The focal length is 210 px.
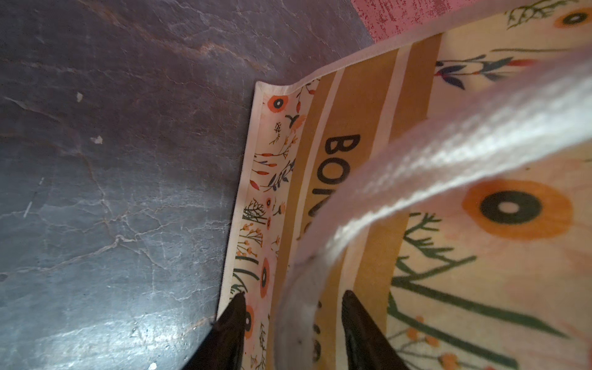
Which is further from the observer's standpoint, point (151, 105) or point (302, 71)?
point (302, 71)

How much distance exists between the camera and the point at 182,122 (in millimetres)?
197

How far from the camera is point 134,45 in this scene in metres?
0.17

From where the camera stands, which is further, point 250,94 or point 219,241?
point 250,94

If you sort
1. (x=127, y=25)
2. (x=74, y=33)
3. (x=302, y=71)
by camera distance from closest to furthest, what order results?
(x=74, y=33) → (x=127, y=25) → (x=302, y=71)

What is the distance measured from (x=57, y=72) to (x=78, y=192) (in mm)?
78

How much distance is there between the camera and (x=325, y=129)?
0.18 metres

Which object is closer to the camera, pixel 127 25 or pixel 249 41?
pixel 127 25

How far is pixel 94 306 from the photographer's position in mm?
155

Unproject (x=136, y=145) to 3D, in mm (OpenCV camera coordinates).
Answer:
(-133, -31, 173)

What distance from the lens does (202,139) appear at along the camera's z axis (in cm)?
21.0

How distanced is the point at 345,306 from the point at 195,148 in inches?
7.34

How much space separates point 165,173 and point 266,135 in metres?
0.11

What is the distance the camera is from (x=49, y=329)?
140 millimetres

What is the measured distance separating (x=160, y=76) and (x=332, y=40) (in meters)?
0.30

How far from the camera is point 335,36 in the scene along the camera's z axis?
374 millimetres

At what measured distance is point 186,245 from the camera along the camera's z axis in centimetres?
20.0

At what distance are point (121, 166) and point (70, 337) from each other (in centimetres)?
11.8

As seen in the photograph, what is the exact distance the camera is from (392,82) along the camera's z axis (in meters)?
0.15

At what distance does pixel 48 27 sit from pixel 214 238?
19.0 centimetres

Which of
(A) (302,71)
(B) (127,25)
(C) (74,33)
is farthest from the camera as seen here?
(A) (302,71)

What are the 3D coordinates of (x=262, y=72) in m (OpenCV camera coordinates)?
(-0.042, -0.133, 0.262)

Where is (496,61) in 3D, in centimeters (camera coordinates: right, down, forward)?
(10.2, -5.9, 10.7)
